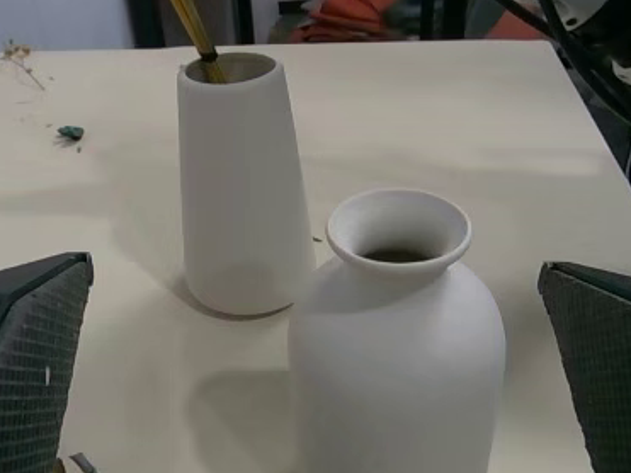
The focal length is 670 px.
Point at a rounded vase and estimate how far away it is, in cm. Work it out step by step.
Position in the image: (398, 388)
Edge pixels: (293, 388), (501, 373)
Span in pixels = sqrt((501 - 293)^2 + (388 - 373)^2) = 209 px
Actual span: about 7.1 cm
Distance from the camera = focal length * actual span / span in pixels = 670 * 7.1 / 209 = 22.8 cm
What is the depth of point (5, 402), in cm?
7.0
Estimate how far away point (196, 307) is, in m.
0.398
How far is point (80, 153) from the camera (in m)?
0.584
